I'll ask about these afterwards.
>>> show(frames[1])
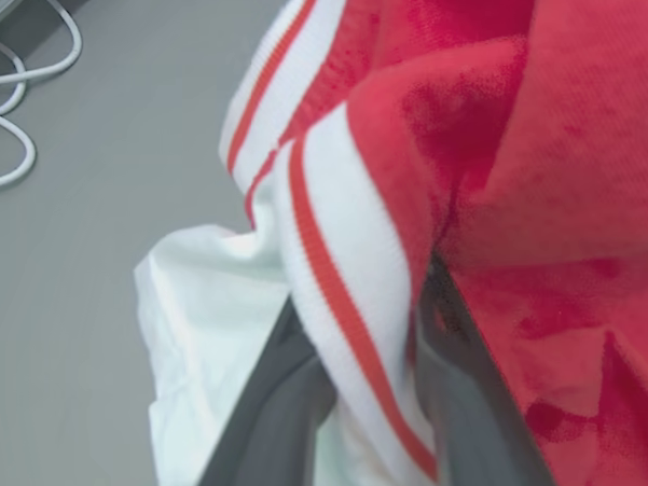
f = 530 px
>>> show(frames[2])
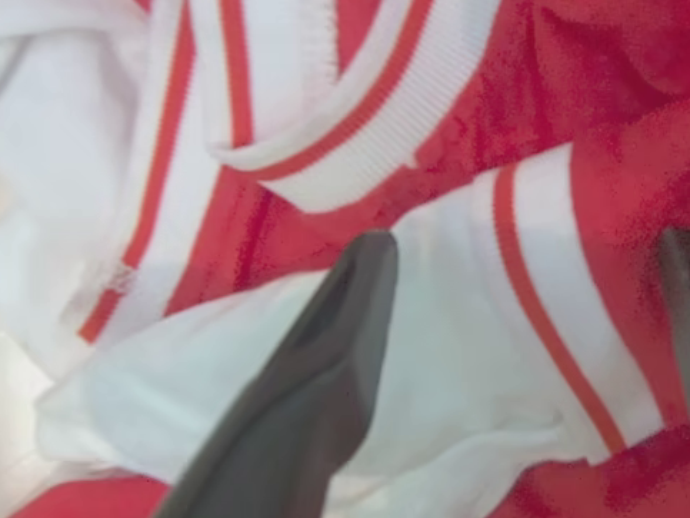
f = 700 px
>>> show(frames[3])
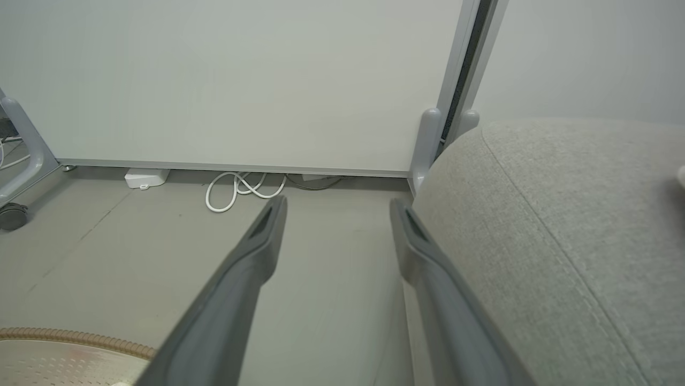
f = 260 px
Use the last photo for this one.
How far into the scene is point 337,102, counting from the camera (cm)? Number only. 53.8
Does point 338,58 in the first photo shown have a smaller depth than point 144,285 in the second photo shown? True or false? true
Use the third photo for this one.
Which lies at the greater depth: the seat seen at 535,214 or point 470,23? point 470,23
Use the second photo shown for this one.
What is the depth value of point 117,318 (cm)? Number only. 16.0
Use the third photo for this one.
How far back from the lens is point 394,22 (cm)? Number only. 44.5
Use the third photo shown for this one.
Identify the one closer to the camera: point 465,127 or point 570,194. point 570,194
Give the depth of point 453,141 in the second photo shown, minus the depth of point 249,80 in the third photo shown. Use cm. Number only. -39.6
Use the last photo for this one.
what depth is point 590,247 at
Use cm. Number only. 13.6
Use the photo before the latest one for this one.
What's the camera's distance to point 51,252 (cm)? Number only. 17.4
